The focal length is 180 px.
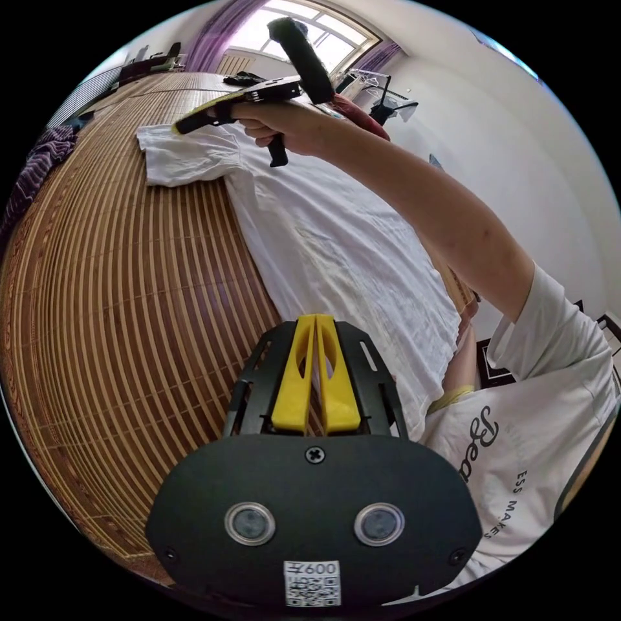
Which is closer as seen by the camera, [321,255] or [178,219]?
[178,219]

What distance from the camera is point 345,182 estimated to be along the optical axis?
29.27 inches

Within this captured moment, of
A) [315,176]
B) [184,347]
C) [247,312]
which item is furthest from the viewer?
[315,176]

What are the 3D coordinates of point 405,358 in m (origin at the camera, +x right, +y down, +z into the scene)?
(0.307, 0.137, 0.556)

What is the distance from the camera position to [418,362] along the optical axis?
58.3cm

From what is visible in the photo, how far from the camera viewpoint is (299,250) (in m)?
0.438

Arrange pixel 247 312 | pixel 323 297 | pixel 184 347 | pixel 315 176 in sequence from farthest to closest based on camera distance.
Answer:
1. pixel 315 176
2. pixel 323 297
3. pixel 247 312
4. pixel 184 347

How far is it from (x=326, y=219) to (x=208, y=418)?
0.612 metres

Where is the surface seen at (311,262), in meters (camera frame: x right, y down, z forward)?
(-0.006, -0.139, 0.446)

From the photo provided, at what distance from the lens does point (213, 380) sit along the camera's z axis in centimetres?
26.4

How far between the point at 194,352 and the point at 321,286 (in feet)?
1.020

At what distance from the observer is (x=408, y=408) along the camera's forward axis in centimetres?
49.0

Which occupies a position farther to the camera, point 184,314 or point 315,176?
point 315,176

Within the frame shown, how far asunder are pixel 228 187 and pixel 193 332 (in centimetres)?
38.7

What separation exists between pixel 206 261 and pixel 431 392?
83.4 cm

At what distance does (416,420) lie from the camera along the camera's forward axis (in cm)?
49.5

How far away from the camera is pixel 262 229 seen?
0.398m

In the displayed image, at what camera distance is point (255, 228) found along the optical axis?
0.389 m

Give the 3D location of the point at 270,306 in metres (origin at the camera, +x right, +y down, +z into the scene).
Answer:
(-0.092, -0.022, 0.372)

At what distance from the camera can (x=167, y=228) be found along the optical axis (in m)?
0.279

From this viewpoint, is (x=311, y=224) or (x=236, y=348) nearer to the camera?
(x=236, y=348)

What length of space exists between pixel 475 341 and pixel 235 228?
6.224 ft

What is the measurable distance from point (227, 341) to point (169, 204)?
0.352 metres
